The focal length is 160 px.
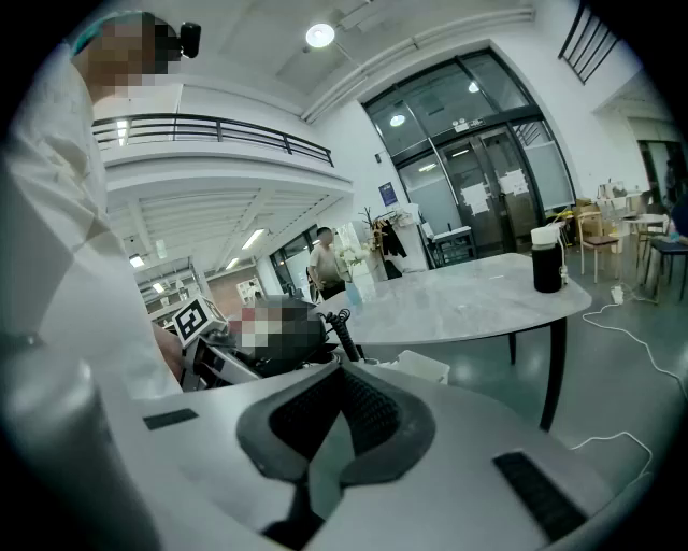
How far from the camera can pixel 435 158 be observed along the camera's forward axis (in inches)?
100.38

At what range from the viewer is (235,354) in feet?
0.782

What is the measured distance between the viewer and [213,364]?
182mm

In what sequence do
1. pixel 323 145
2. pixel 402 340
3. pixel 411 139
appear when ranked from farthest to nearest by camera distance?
pixel 323 145, pixel 411 139, pixel 402 340

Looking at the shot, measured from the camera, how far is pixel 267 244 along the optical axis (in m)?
4.542

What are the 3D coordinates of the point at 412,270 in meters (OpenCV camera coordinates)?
(1.392, -0.181, 3.186)

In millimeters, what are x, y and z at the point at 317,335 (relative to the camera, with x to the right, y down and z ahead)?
(-38, 80, 225)

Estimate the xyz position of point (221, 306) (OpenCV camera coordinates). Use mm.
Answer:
(-3491, 761, 3985)

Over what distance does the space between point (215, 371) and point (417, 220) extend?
328.5 cm

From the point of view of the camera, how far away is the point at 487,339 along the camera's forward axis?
0.251 metres

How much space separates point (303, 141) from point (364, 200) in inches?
71.51

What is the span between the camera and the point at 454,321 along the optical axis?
0.357m

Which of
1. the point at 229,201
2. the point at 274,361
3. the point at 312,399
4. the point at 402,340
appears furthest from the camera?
the point at 229,201

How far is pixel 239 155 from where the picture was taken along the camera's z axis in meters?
1.465

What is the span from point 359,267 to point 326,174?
1953mm

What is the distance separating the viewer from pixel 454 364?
246 millimetres

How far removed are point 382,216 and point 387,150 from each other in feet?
5.056

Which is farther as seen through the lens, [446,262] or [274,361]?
[446,262]

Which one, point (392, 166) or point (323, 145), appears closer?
point (392, 166)

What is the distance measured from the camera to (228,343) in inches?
9.45

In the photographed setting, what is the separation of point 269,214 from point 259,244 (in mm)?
1242

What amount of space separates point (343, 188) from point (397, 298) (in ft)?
10.686

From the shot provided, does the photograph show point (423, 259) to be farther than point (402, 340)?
Yes
